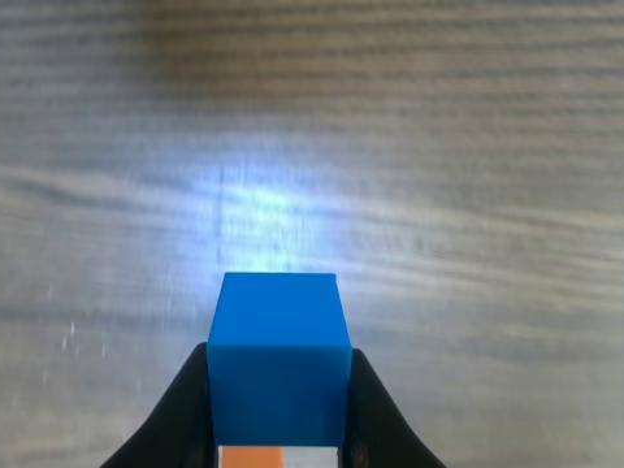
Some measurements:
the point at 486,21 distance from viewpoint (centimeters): 18.4
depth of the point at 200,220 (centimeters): 19.7
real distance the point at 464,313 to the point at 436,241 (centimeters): 4.8
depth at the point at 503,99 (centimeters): 19.8
